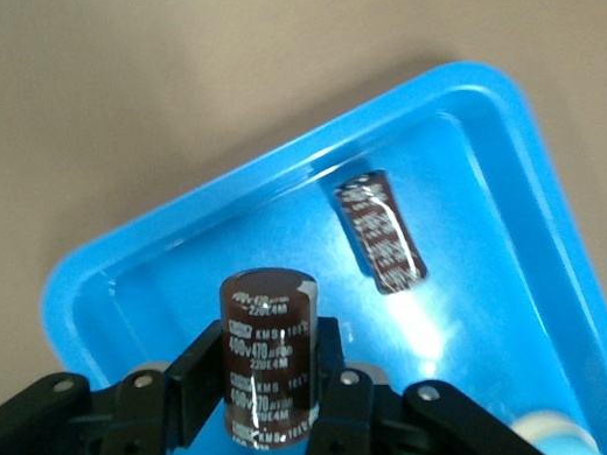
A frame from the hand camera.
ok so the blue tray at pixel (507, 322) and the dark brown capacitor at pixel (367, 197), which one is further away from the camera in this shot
the blue tray
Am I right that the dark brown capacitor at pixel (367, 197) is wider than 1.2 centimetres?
yep
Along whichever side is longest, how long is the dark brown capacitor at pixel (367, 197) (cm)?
6.2 centimetres
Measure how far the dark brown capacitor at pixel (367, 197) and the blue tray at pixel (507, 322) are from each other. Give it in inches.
5.1 inches
